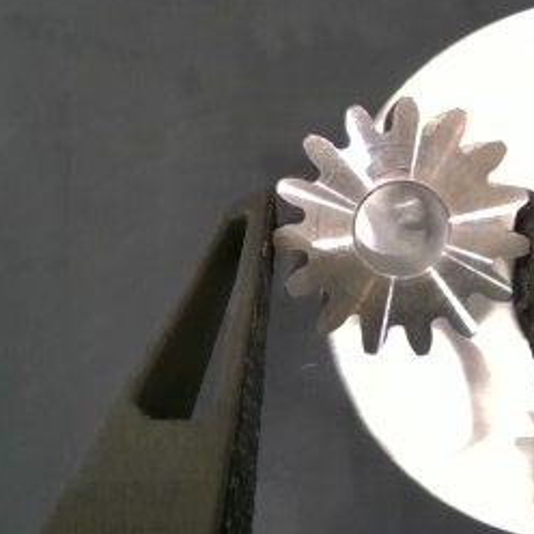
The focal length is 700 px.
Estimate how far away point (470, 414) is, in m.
0.175
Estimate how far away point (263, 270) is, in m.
0.105
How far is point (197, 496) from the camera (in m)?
0.069
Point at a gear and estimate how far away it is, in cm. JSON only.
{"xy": [405, 233], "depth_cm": 11.3}
